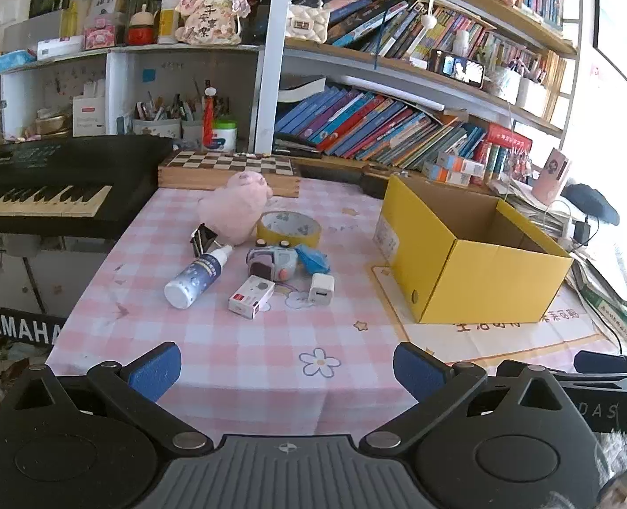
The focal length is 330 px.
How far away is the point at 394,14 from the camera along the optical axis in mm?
659

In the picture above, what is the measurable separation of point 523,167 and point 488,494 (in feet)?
3.655

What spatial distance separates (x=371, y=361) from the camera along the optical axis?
0.317 metres

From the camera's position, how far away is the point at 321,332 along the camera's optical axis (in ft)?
1.117

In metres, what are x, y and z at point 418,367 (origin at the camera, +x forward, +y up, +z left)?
(0.117, -0.043, -0.041)

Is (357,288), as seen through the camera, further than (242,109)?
No

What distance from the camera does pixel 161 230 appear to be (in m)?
0.462

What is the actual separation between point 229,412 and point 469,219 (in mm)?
505

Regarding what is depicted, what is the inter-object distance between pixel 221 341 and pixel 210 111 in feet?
1.919

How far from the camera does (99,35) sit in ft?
1.848

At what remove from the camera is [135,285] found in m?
0.345

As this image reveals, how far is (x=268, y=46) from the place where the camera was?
61.0 centimetres

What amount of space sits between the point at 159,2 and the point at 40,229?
1.971 ft

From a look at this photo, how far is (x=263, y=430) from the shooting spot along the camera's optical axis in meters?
0.286

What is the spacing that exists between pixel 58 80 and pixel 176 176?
29.59 inches

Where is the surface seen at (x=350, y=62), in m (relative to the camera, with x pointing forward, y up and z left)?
(0.726, 0.480, -0.100)

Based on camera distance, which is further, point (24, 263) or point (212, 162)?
point (24, 263)

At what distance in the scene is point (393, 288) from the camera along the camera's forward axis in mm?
438

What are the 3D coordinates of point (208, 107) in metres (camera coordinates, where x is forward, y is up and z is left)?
(0.680, 0.342, 0.235)

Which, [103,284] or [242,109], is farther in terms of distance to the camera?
[242,109]

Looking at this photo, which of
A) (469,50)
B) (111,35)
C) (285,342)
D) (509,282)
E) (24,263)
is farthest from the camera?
(24,263)

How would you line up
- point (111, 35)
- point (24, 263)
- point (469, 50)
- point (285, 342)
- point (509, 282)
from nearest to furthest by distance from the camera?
1. point (285, 342)
2. point (509, 282)
3. point (111, 35)
4. point (469, 50)
5. point (24, 263)

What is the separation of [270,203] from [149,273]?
0.956ft
